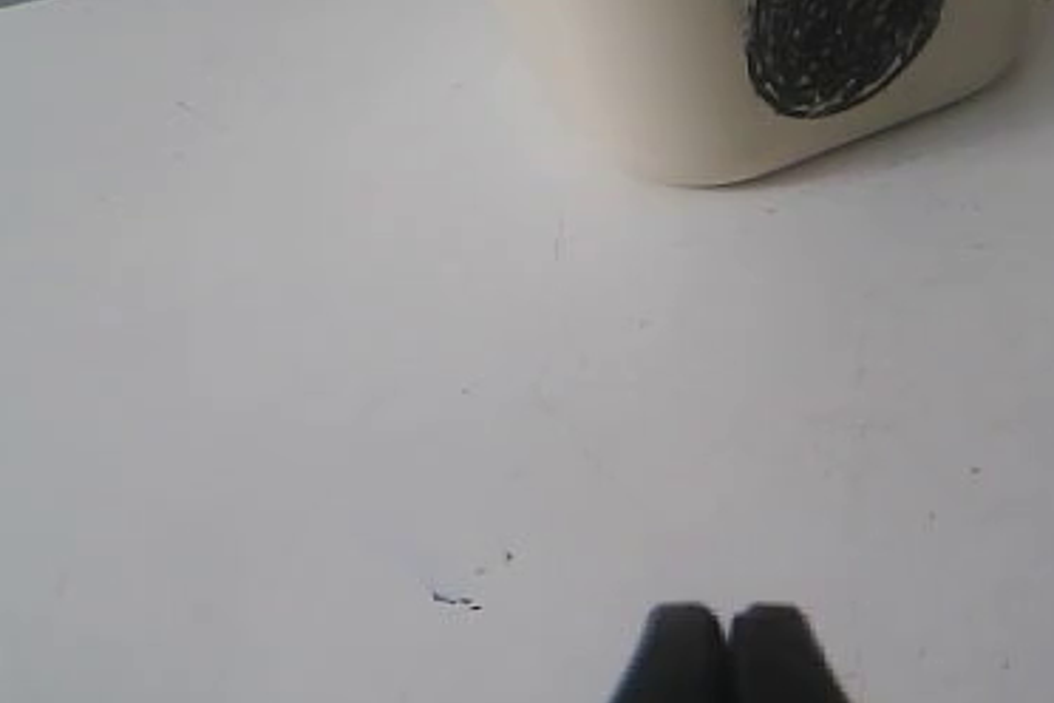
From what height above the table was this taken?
around 9.8 inches
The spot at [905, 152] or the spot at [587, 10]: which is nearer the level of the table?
the spot at [905, 152]
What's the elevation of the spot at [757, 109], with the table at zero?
around 1.2 inches
